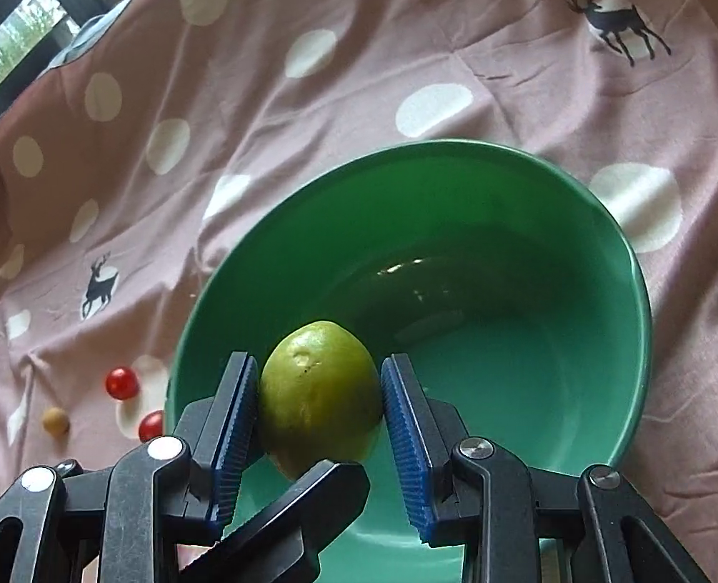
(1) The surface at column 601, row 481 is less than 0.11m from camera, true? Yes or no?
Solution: yes
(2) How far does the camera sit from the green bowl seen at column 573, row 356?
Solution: 0.191m
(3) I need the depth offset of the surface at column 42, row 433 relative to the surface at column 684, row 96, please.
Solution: 0.090m
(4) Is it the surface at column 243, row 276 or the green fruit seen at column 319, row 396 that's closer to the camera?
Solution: the green fruit seen at column 319, row 396
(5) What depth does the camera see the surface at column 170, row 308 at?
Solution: 0.319m
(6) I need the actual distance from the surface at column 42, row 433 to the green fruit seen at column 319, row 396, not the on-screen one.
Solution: 0.394m
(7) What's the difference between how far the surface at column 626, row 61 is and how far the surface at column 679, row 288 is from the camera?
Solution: 0.090m
